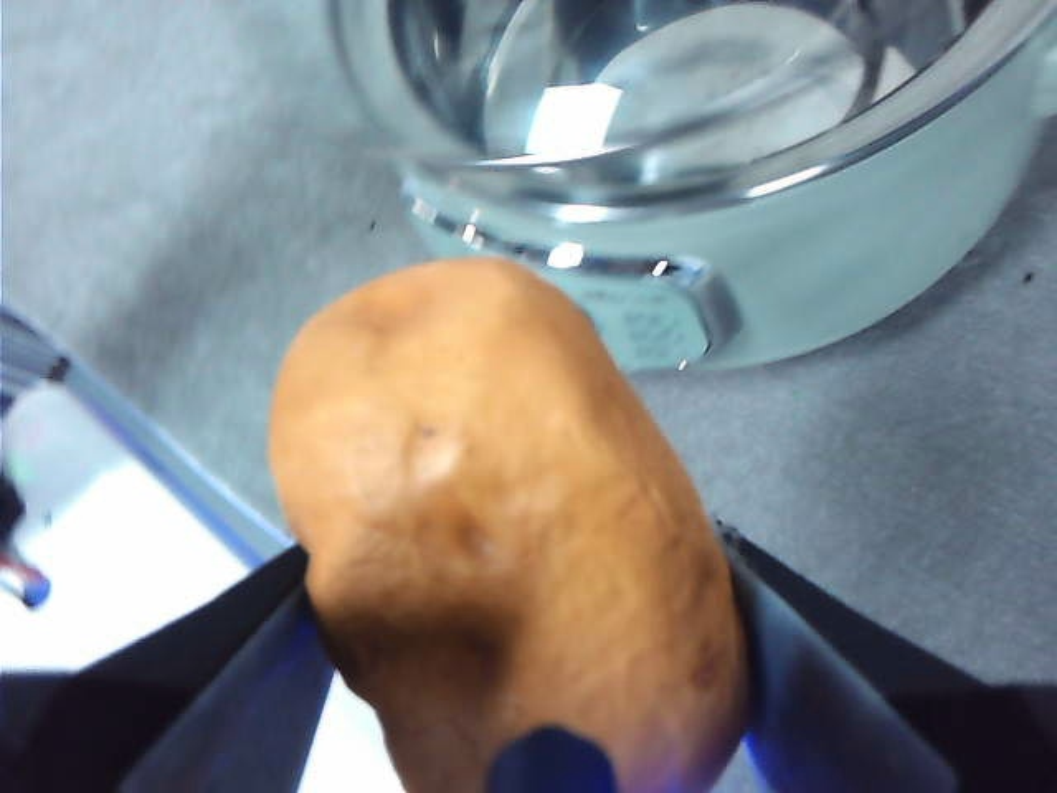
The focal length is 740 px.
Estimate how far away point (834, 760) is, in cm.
8.9
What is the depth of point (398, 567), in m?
0.085
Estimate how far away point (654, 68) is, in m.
0.353
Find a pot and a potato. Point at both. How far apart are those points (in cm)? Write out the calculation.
Pot: at (778, 248), depth ≈ 21.0 cm
Potato: at (504, 514), depth ≈ 8.4 cm
Offset across the image ≈ 9.0 cm
Depth offset = 21.0 - 8.4 = 12.6 cm
Distance = √(offset across the image² + depth offset²) = √(9.0² + 12.6²) = 15.5 cm
